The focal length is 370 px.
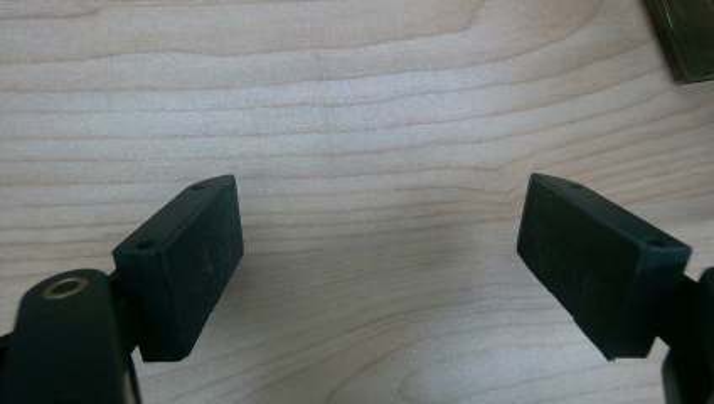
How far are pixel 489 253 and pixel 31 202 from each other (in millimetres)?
140

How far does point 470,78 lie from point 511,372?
101mm

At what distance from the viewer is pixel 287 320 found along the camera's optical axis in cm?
10.8

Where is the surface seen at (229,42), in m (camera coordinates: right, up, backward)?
(-0.043, 0.054, -0.123)

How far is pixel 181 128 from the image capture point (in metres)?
0.115

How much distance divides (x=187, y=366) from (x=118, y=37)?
105 mm

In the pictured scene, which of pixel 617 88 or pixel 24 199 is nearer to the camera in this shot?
pixel 24 199

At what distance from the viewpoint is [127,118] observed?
11.3 cm

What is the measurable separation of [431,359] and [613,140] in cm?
10.6

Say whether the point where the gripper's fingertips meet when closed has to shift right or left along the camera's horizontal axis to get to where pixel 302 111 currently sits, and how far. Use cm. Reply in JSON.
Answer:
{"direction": "left", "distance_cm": 2.8}

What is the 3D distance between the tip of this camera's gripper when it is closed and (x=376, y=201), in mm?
9

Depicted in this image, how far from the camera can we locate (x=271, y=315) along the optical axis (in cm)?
10.8

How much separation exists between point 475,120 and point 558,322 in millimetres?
74

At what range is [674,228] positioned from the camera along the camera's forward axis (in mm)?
133

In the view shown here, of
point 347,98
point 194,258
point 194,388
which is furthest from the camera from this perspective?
point 347,98

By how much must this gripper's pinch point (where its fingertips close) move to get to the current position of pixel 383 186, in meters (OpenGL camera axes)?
(-0.001, 0.007, -0.009)

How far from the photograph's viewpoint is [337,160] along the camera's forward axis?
4.72 inches

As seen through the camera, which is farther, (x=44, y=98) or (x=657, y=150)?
(x=657, y=150)

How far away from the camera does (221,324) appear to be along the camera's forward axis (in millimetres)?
105

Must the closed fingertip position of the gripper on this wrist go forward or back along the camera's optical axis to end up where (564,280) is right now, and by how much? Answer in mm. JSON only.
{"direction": "back", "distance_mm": 28}

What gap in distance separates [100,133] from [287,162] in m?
0.057

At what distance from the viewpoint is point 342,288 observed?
4.41 inches

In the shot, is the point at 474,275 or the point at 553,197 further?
the point at 474,275

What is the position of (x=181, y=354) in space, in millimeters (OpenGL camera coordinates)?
(-35, -30, -71)

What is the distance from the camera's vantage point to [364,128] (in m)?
0.124

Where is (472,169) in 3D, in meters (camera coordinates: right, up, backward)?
(0.040, 0.011, -0.126)

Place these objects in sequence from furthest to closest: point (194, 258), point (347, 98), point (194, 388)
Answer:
point (347, 98) > point (194, 388) > point (194, 258)
